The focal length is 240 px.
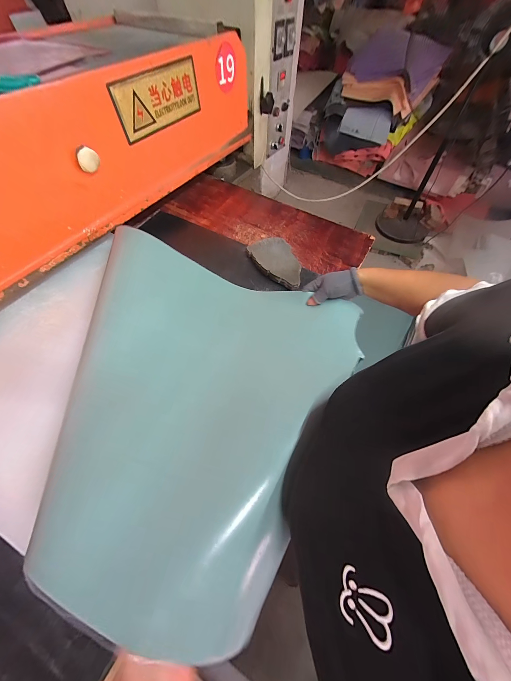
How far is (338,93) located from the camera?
2.020 m

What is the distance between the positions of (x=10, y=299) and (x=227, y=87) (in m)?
0.865

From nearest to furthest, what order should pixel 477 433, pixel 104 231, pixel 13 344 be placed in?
pixel 477 433
pixel 13 344
pixel 104 231

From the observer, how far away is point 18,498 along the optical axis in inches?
15.03

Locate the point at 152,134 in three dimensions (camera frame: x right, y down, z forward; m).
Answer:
(-0.271, -0.542, 0.638)

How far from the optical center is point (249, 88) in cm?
82.0

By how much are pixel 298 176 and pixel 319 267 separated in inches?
81.94

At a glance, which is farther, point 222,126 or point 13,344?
point 222,126

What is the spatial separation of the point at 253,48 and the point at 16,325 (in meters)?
1.056

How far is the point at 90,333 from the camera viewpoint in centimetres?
45.0

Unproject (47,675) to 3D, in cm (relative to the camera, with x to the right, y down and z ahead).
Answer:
(-26.6, 42.9, 30.9)

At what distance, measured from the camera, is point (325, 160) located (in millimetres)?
2319

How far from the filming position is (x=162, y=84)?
602 mm

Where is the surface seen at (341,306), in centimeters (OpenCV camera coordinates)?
(17.8, -7.0, 49.8)

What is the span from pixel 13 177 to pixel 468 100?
2.350 m

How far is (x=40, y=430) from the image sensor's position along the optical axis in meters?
0.435

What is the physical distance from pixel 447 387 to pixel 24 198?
2.618 ft

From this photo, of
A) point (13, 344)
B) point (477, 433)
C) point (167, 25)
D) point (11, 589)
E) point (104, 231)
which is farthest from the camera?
point (167, 25)

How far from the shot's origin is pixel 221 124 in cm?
79.8

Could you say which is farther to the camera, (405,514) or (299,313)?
(299,313)

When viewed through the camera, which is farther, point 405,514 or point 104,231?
point 104,231

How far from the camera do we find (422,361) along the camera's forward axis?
0.981 ft

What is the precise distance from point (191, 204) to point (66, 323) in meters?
0.551
